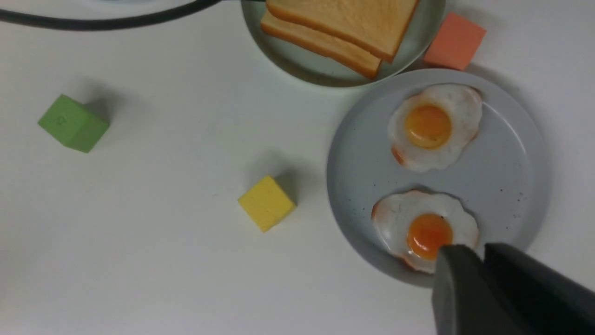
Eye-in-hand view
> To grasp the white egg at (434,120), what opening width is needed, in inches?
3.5
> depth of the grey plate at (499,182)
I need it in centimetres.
37.3
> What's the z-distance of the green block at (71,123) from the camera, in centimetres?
36.6
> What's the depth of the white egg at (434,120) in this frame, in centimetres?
37.3
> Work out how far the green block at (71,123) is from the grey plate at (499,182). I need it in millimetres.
376
